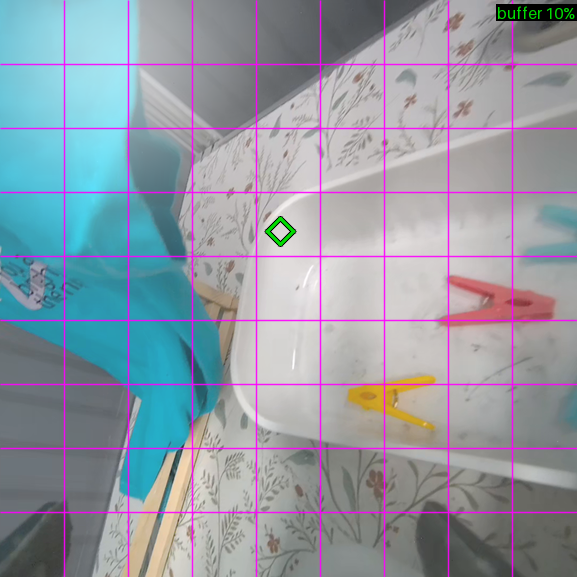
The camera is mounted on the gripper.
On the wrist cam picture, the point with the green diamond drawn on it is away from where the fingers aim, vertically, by 0.016 m up.
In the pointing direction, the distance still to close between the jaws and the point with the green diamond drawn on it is 0.222 m.
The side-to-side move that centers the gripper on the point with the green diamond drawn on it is 0.033 m right.
